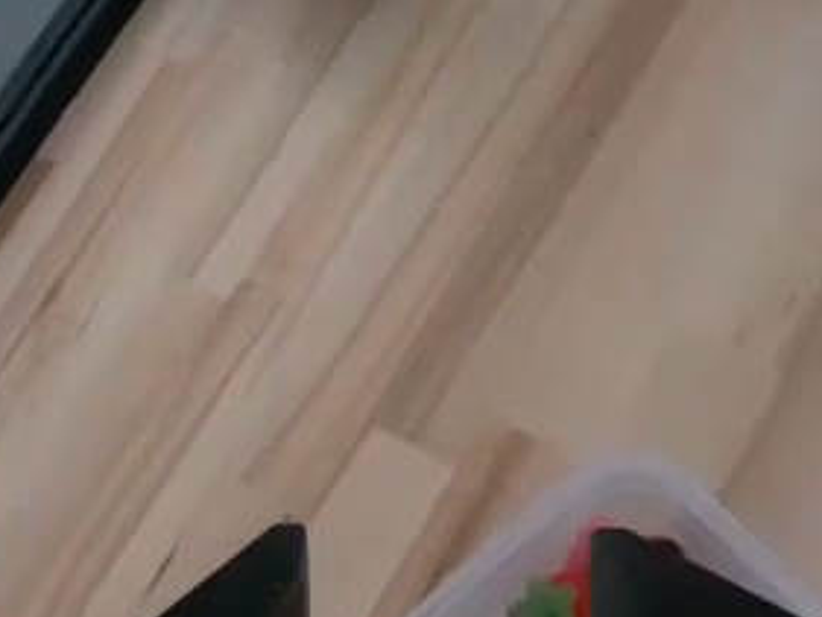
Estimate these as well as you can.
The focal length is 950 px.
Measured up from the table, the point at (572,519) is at 4 centimeters.
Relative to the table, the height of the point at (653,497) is 4 centimeters.
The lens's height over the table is 37 centimeters.
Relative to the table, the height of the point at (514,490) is 0 centimeters.
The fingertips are 26 centimeters off the table.
